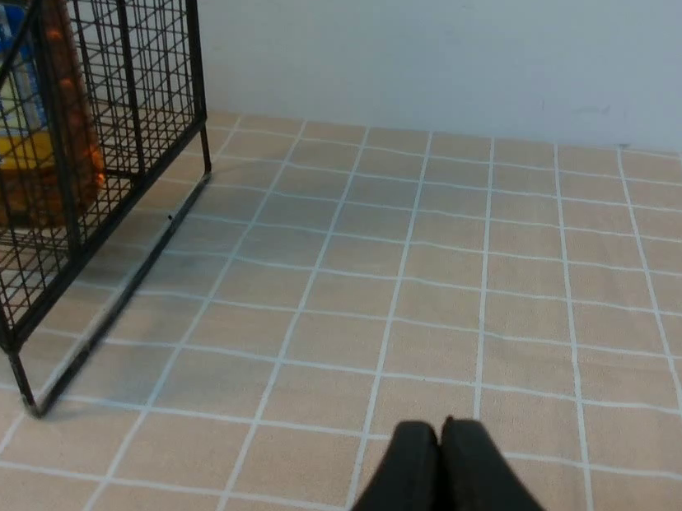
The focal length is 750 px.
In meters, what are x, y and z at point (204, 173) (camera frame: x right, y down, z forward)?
(-0.091, -0.055, 0.518)

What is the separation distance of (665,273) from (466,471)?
0.377 meters

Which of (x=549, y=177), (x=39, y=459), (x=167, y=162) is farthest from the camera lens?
(x=549, y=177)

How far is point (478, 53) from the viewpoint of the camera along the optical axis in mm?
540

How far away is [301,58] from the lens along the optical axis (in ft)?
1.853

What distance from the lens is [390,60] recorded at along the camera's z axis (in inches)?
21.84

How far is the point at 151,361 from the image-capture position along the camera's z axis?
0.364 meters

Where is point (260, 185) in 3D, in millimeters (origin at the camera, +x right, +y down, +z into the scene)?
(-53, -47, 508)

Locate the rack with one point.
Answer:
(28, 219)

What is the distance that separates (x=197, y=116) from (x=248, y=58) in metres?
0.107

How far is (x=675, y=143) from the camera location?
0.554 metres

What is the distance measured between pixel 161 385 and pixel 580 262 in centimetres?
24.7

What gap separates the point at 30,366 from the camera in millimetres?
359

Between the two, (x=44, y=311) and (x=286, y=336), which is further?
(x=286, y=336)

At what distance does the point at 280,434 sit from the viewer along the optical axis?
0.325 meters

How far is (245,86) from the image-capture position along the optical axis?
58.6 centimetres

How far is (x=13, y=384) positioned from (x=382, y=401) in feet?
0.543

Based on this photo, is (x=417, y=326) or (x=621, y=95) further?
(x=621, y=95)
